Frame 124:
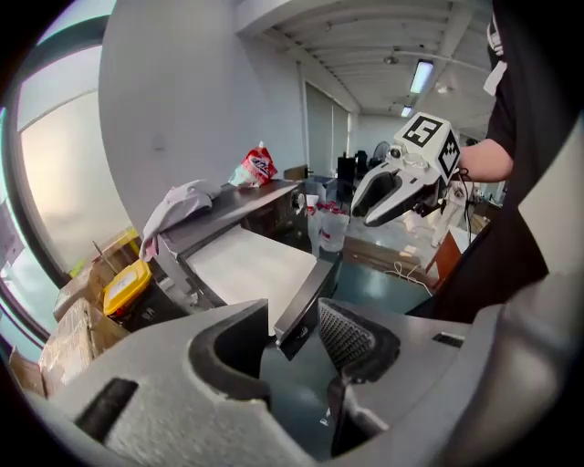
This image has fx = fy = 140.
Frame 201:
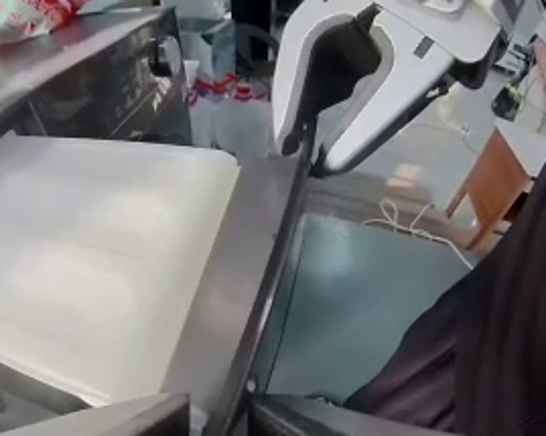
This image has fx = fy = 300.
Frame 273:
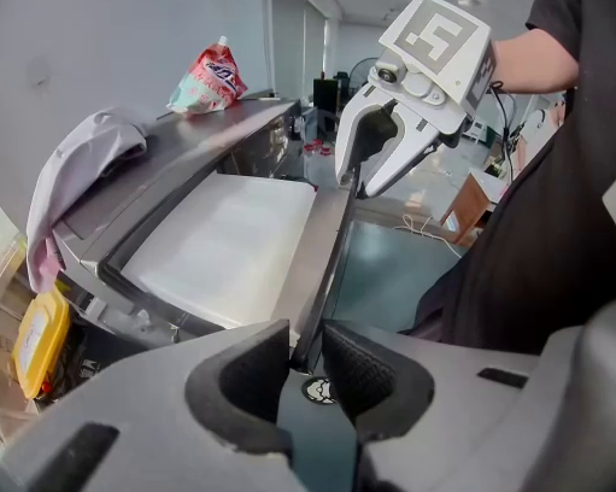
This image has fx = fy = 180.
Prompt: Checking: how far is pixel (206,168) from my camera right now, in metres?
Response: 0.18 m.

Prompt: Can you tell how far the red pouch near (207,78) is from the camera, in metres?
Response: 0.31 m.

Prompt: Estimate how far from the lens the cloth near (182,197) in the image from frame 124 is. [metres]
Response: 0.37 m.

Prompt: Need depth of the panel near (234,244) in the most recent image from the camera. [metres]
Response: 0.16 m.

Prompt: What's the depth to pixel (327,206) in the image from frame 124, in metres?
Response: 1.53 m.

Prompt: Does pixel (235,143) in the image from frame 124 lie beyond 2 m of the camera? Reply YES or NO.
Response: NO.

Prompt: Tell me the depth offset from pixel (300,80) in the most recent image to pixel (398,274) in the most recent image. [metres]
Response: -1.47 m.

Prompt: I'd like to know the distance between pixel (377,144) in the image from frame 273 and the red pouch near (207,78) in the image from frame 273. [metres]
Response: 0.46 m.

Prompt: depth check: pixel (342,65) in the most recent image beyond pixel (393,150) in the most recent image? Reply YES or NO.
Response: YES.

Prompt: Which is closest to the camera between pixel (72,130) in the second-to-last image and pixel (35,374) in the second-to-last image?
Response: Pixel (35,374) in the second-to-last image.

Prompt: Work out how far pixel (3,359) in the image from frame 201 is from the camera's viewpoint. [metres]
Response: 0.10 m.

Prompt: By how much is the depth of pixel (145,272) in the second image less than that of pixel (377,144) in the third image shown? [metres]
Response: 0.06 m.

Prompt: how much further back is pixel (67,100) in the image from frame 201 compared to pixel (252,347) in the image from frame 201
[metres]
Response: 0.14 m.

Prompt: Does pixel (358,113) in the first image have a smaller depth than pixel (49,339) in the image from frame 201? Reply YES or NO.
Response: NO.

